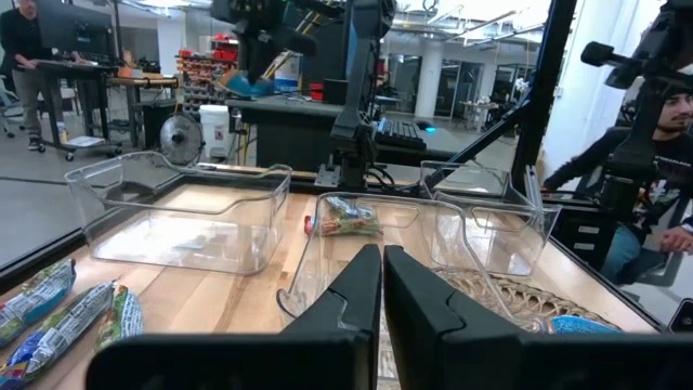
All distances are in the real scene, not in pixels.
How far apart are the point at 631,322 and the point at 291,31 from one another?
616 mm

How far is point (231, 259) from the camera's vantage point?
449 millimetres

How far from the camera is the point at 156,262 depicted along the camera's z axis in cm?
45.9

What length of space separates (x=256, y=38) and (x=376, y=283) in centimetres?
54.3

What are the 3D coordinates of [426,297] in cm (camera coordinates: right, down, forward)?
(1.5, 2.0, 7.1)

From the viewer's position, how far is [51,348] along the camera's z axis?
0.28 m

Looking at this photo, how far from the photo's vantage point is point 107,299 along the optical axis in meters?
0.34

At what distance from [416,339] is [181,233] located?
44.7cm

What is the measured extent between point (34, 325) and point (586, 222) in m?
1.24

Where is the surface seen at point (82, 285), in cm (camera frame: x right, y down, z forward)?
(-30.5, 10.0, 39.6)

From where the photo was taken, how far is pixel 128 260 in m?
0.46

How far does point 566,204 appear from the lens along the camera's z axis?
104.3 centimetres

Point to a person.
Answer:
(661, 153)

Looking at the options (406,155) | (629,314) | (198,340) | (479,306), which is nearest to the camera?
(198,340)

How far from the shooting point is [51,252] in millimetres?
449

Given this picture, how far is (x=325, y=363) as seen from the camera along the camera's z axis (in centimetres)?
3.5

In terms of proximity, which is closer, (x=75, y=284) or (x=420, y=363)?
(x=420, y=363)

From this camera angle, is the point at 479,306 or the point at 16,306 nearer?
the point at 479,306
